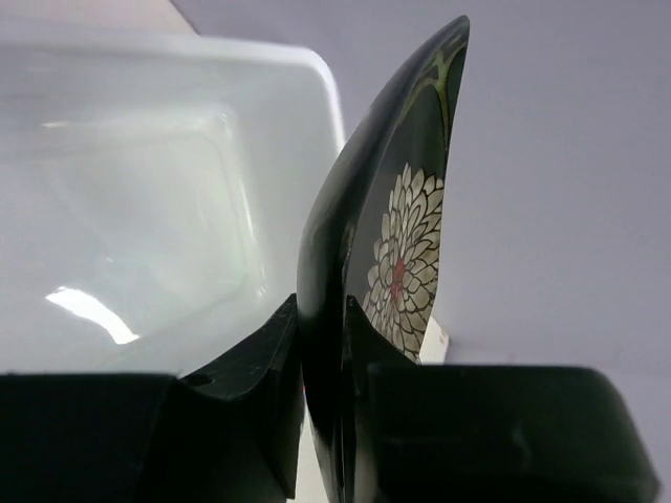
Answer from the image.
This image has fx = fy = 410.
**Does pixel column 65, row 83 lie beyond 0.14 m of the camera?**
Yep

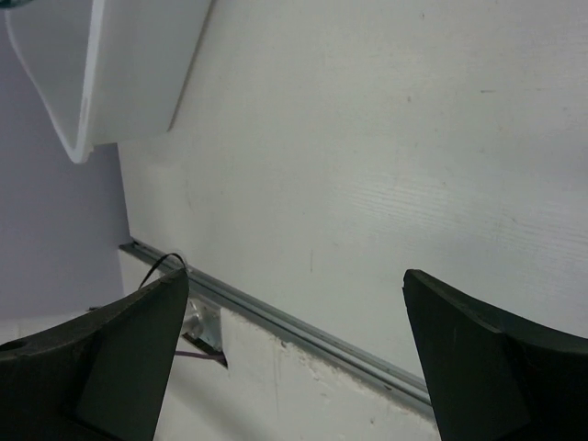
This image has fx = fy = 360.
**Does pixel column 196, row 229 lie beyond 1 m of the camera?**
Nope

